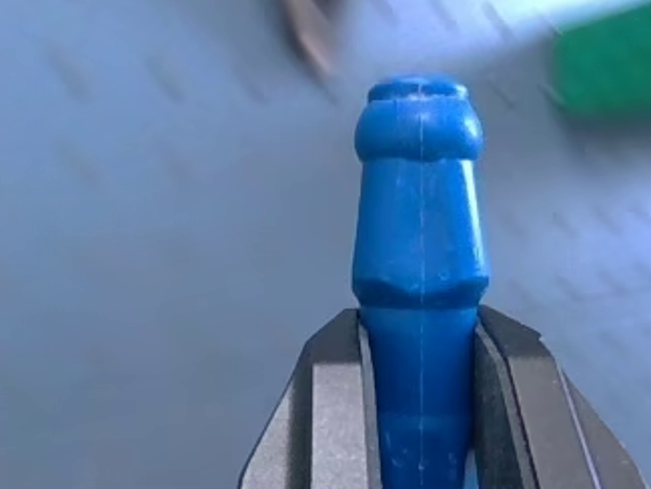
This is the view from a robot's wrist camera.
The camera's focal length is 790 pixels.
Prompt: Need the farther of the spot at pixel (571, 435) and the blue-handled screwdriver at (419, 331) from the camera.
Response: The blue-handled screwdriver at (419, 331).

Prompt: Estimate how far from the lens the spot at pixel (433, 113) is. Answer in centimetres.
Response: 11.8 cm.

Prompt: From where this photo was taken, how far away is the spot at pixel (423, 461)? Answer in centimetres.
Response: 11.8 cm.

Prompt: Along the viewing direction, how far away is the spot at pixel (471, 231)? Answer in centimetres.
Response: 11.8 cm.

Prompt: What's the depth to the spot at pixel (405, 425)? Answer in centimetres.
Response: 11.7 cm.

